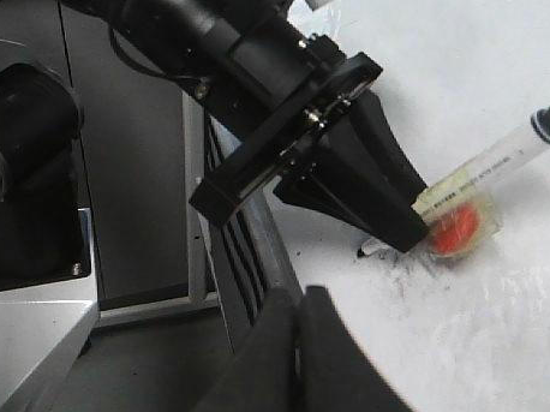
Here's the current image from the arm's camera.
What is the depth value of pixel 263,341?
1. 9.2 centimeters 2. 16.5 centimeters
1
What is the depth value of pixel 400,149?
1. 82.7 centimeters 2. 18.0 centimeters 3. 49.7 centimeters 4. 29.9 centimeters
4
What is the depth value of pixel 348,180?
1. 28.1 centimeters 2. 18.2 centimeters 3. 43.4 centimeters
1
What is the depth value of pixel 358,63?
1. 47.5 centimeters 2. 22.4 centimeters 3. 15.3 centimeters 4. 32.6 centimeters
4
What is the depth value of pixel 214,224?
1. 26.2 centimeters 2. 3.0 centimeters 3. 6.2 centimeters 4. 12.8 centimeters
1
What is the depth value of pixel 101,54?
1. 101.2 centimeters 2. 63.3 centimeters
1
